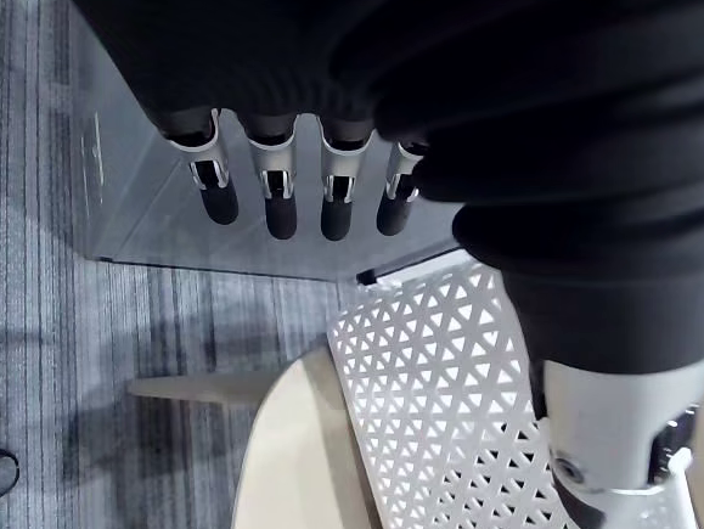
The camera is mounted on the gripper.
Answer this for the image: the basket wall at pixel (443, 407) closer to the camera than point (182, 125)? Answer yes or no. no
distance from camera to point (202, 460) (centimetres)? approx. 58.3 centimetres
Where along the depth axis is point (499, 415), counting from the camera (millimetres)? approx. 152 millimetres
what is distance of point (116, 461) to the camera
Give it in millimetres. approx. 516 millimetres
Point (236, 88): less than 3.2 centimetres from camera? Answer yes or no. no
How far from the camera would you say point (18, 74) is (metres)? approx. 0.555 metres
